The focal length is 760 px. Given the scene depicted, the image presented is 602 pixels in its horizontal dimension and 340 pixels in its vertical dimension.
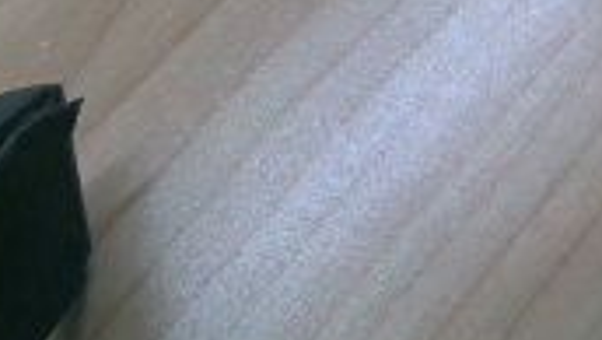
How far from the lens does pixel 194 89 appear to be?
10.9cm

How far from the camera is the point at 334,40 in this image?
0.11 meters

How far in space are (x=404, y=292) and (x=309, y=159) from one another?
0.02 m

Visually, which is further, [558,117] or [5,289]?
[558,117]

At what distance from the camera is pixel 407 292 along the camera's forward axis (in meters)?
0.10

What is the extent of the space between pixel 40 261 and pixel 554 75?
0.226 feet

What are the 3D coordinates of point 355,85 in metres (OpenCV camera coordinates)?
(0.008, -0.012, 0.106)

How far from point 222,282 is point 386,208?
23 millimetres

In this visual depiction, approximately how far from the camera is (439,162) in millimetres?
101

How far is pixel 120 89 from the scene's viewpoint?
11.0 cm

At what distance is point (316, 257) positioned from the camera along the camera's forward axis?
9.9 centimetres

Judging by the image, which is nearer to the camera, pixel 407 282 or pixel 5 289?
pixel 5 289

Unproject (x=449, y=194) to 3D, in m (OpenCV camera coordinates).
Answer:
(0.020, 0.003, 0.099)

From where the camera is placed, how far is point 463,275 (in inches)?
3.76

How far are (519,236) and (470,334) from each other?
1.4 centimetres

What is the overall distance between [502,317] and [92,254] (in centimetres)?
5.3

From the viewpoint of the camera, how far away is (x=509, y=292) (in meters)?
0.09

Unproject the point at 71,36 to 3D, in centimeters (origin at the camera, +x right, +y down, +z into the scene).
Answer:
(-3.2, -1.9, 11.4)

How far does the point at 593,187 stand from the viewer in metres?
0.10
